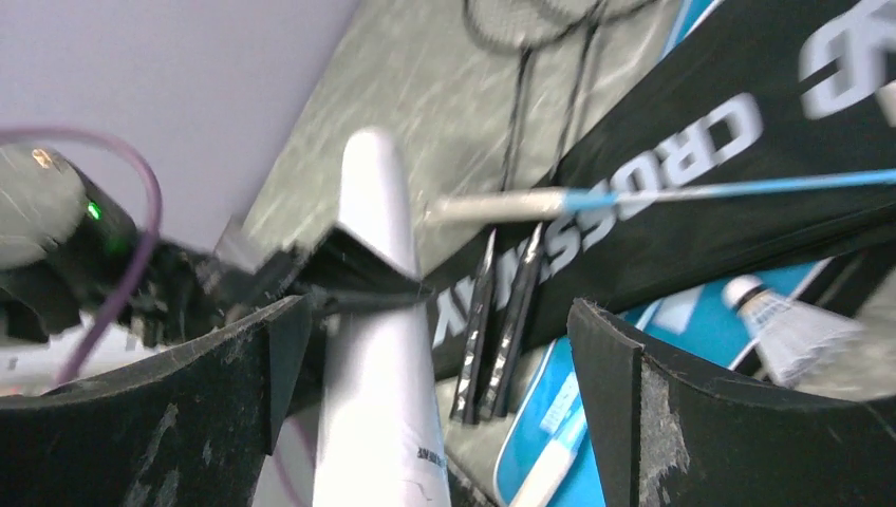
Which way, rightward or leftward in the camera's view, must the shuttlecock @ [801, 333] be slid to knock into the white tube @ [380, 448]?
leftward

Which is horizontally closer to the left edge of the image, the shuttlecock @ [801, 333] or the white tube @ [380, 448]?
the white tube

Which of the white tube @ [380, 448] or the shuttlecock @ [801, 333] could the wrist camera touch with a longer straight move?
the shuttlecock

If the white tube @ [380, 448] and the shuttlecock @ [801, 333] were towed in a line straight toward the camera, would the white tube @ [380, 448] be in front?
yes

